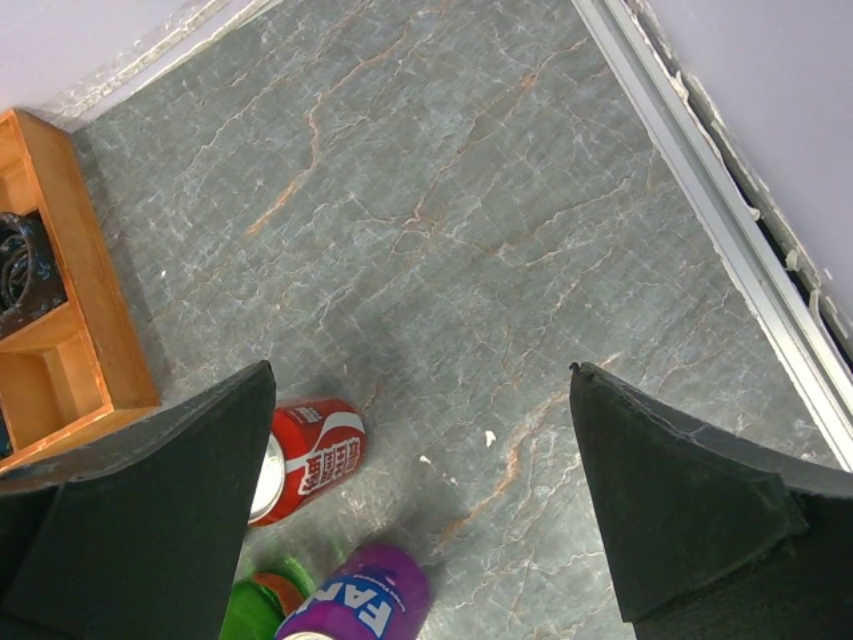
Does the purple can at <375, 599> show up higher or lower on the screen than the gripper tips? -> In the photo, the purple can at <375, 599> appears lower than the gripper tips.
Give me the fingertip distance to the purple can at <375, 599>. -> The purple can at <375, 599> is 18.7 cm away.
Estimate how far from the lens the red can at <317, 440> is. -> About 28.6 cm.
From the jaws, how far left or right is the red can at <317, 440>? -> 5.8 cm to the left, roughly.
